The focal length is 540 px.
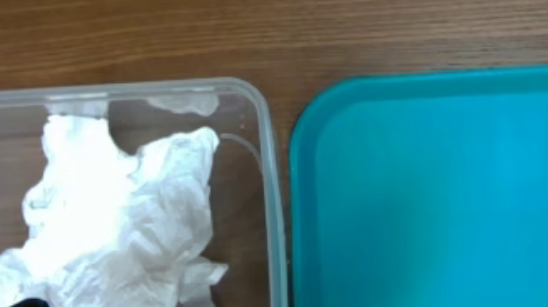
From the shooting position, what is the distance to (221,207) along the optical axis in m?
0.364

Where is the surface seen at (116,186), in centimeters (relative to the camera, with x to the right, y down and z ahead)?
(-9.5, 2.0, 33.8)

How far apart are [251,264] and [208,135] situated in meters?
0.088

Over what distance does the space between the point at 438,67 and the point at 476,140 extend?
0.053 m

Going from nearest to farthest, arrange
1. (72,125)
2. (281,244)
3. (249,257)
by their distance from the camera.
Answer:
(281,244)
(72,125)
(249,257)

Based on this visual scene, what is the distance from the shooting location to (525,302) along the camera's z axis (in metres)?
0.327

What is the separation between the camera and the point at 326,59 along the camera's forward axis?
0.356 meters

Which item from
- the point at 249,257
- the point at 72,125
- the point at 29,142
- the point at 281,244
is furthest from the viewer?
the point at 29,142

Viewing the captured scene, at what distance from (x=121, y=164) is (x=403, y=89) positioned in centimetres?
18.0

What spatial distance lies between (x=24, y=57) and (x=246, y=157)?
17.5cm

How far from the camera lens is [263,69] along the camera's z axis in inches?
14.31

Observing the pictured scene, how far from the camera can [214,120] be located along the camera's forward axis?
14.15 inches

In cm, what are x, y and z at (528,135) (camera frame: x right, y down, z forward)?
(16.1, -1.1, 33.0)

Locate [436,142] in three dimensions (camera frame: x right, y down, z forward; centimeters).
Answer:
(10.4, -0.7, 34.0)

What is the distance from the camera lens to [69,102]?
12.35 inches

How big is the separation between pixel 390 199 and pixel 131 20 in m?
0.214

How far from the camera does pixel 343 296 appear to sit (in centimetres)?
34.6

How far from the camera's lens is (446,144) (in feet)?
1.112

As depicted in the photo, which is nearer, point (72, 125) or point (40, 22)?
point (72, 125)

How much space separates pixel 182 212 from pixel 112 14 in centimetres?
15.0

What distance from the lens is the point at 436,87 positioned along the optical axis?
0.334 meters

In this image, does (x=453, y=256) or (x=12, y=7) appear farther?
(x=12, y=7)

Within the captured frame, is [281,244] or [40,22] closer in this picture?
[281,244]
